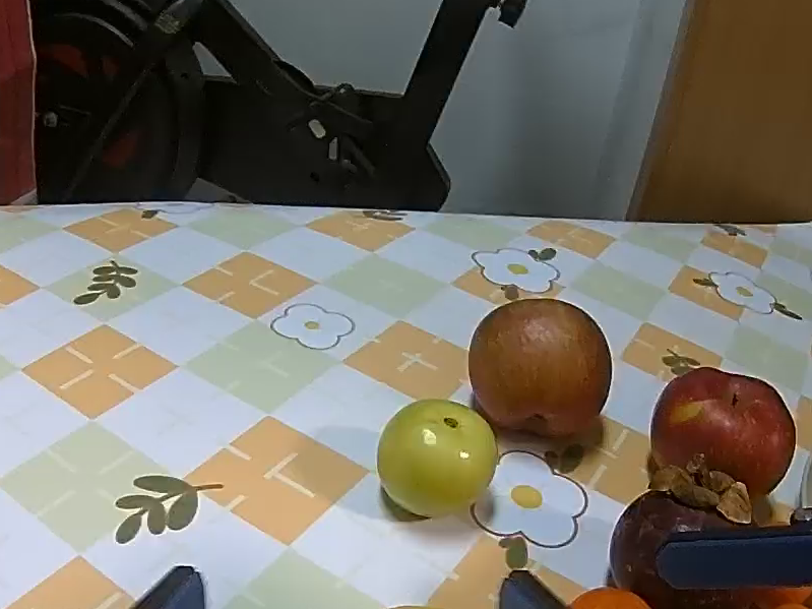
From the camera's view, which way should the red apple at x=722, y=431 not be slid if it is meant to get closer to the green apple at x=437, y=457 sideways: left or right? Right
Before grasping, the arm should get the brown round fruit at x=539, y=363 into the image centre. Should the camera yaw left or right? Right
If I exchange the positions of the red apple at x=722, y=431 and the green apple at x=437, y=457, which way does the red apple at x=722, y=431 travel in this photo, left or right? Left
